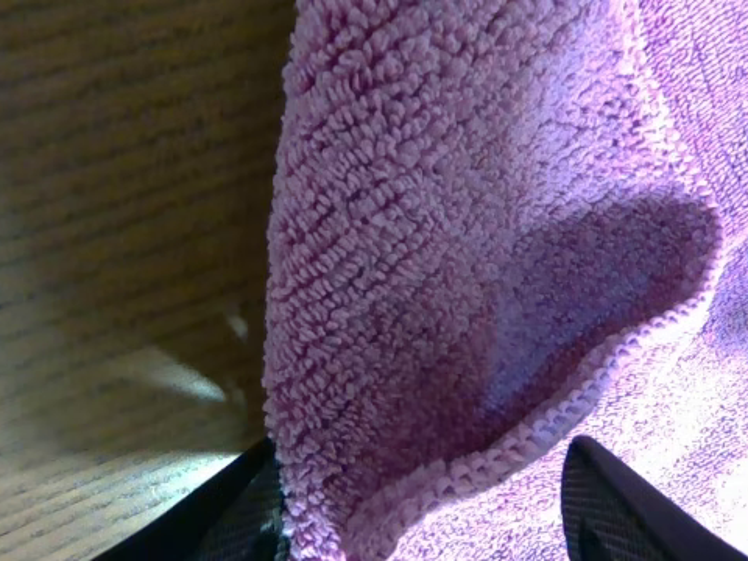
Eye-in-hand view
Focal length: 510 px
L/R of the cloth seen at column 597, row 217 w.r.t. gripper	Right.
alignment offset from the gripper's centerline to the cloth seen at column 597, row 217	Right by 3.2 cm and up by 4.2 cm.
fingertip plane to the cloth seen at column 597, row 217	1.7 cm.
